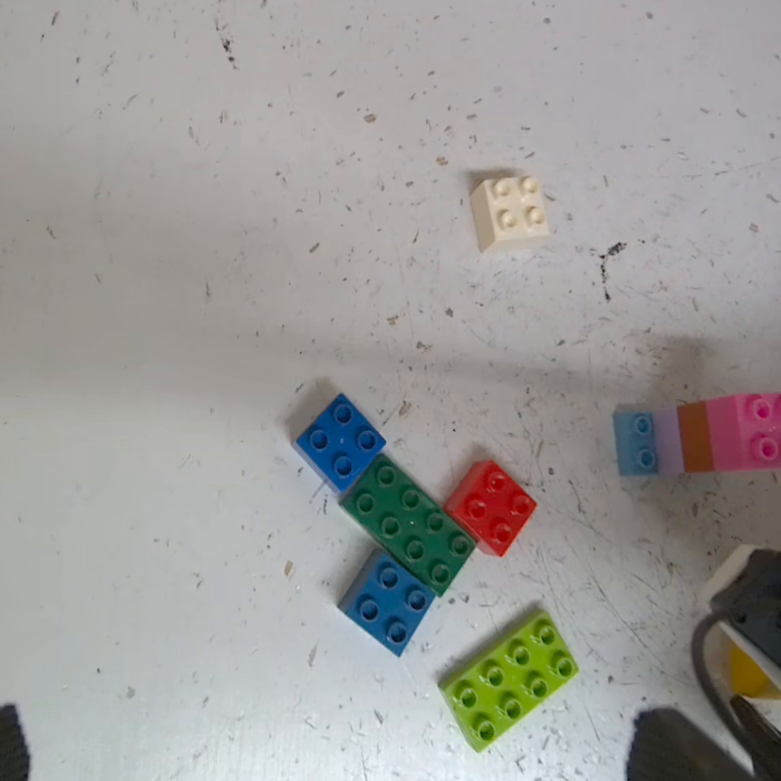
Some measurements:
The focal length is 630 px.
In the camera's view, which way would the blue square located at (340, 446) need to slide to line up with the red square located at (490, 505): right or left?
right
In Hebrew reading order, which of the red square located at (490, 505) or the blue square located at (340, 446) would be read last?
the blue square
